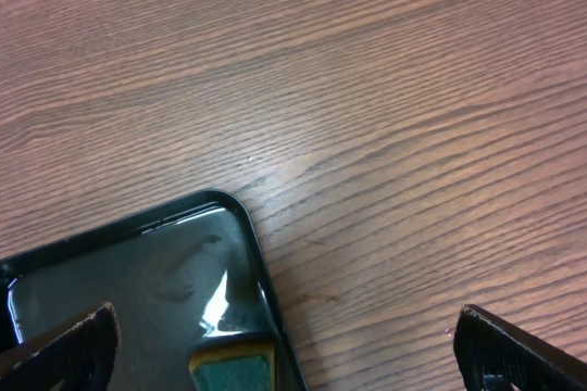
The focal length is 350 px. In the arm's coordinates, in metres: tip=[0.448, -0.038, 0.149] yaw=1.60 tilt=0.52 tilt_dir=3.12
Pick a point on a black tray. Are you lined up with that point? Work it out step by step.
Black tray: at (171, 262)
Going straight down, the gripper lands at: (278, 264)
Gap right in the picture ≈ -0.074 m
Gap up in the picture ≈ 0.001 m
Picture right, in the arm's axes = (cos(yaw), sin(yaw)) = (cos(1.60), sin(1.60)) = (-0.029, 1.000)
Picture up, in the arm's axes = (-sin(yaw), cos(yaw)) = (-1.000, -0.029)
Move = gap right × picture right + gap up × picture up = -0.074 × (-0.029, 1.000) + 0.001 × (-1.000, -0.029) = (0.001, -0.074) m
Target = tip + move = (0.448, -0.038) + (0.001, -0.074) = (0.449, -0.112) m
Distance to move = √(0.001² + (-0.074)²) = 0.074 m
Lined up (within 0.02 m)? 0.074 ≥ 0.02, so no
